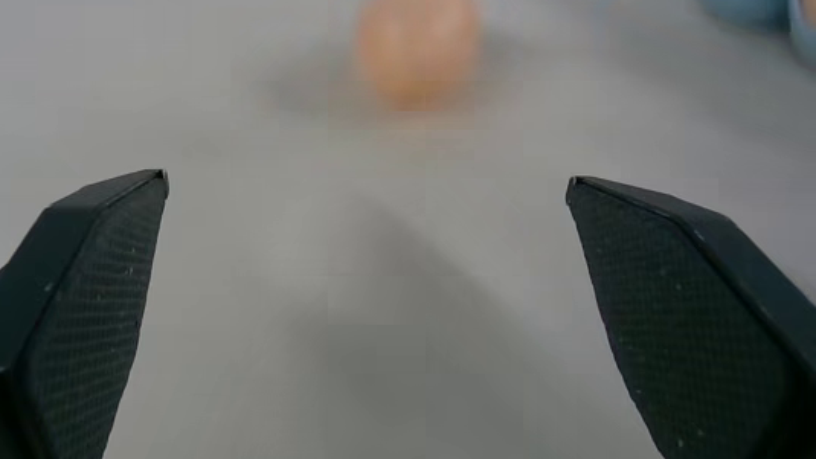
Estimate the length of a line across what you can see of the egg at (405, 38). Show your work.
Real size ≈ 3.9 cm
Edges: (354, 38), (479, 38)
Size in pixels = 479 − 354 = 125 px
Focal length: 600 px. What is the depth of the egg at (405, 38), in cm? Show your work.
Depth = focal length × real size ÷ size in pixels = 600 × 3.9 ÷ 125 = 18.7 cm
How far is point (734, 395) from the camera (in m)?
0.063
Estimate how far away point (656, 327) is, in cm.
7.6
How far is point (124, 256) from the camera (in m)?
0.081
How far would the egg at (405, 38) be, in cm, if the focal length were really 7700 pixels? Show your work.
Depth = focal length × real size ÷ size in pixels = 7700 × 3.9 ÷ 125 = 240.2 cm
